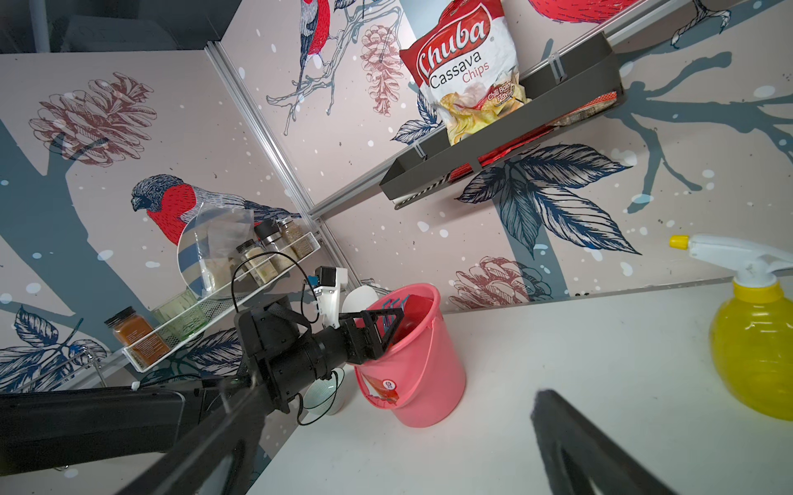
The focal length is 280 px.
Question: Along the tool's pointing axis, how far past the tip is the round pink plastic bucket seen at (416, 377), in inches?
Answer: 9.8 in

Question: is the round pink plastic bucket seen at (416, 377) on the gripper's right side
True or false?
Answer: true

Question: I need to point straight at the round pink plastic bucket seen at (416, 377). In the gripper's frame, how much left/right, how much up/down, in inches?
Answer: 1.1 in right, 11.5 in down

